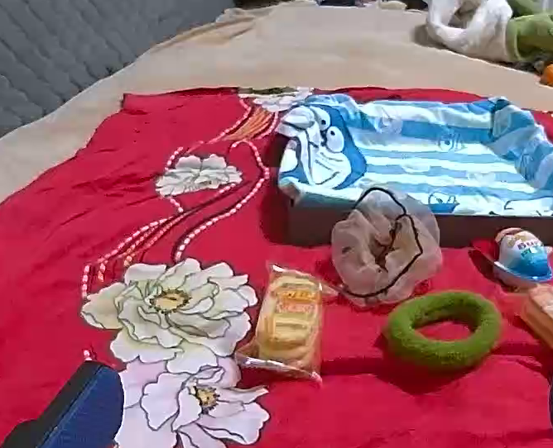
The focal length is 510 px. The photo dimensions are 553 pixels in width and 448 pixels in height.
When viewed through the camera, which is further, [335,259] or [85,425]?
[335,259]

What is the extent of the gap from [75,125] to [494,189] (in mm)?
600

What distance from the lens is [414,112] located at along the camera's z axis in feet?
2.074

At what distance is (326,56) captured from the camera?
1071 mm

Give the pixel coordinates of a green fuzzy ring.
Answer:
[442, 331]

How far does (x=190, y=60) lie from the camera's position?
1041mm

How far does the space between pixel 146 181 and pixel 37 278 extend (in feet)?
0.596

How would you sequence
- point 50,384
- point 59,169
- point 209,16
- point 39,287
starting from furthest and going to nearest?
1. point 209,16
2. point 59,169
3. point 39,287
4. point 50,384

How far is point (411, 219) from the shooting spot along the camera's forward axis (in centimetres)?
39.2

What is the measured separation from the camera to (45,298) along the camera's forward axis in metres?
0.368

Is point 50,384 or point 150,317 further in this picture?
point 150,317

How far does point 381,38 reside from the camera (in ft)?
4.226

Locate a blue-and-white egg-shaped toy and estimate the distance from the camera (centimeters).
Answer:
(523, 257), 37.7 centimeters

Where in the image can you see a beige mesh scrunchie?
(387,251)

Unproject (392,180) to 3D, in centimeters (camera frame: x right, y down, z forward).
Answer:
(12.9, -4.9, 56.1)

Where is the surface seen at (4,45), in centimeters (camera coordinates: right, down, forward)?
(-46.0, -28.9, 72.8)

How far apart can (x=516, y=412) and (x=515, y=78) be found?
0.947 m

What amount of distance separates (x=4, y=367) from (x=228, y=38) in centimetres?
109.5

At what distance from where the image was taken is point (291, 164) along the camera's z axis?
50.8 cm

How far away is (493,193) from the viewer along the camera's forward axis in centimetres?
52.7

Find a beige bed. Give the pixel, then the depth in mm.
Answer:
(266, 40), 1217 mm
